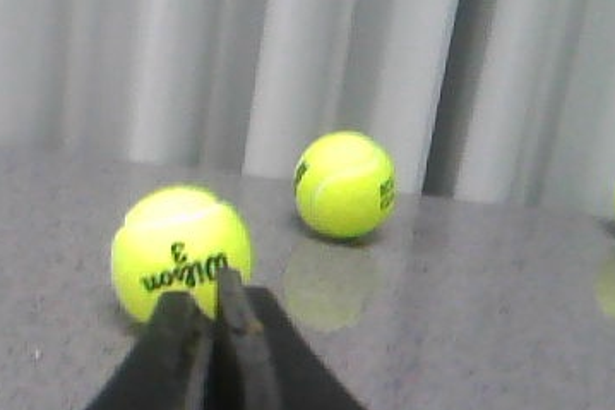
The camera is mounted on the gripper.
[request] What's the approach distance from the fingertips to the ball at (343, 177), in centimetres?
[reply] 38.3
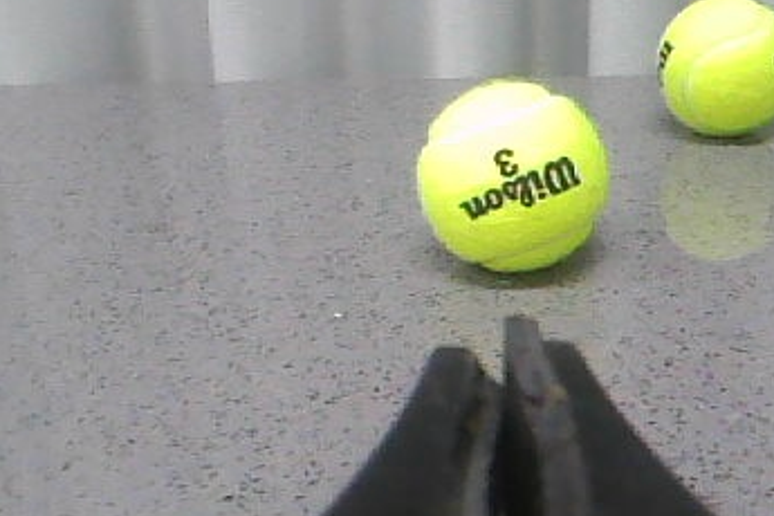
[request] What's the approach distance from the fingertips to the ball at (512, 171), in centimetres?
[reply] 23.8
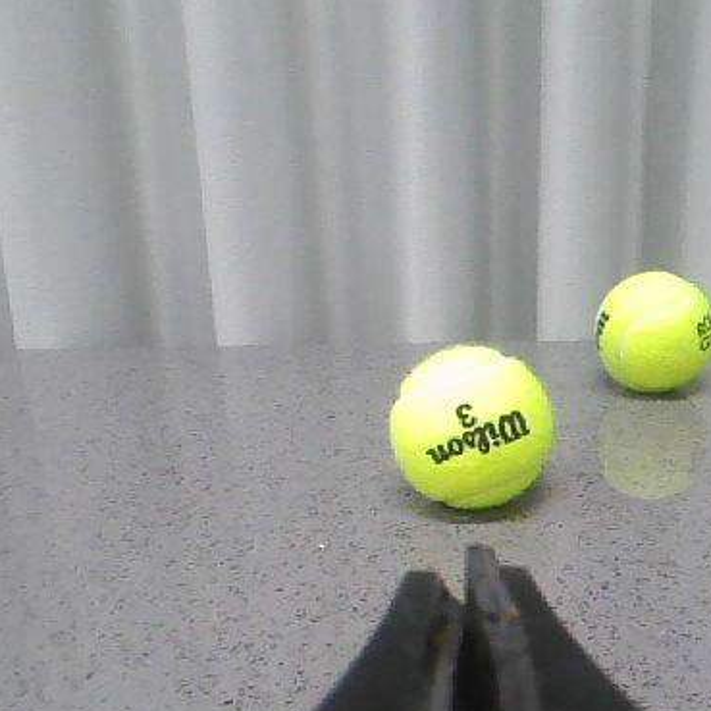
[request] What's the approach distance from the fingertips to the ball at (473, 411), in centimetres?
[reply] 24.1
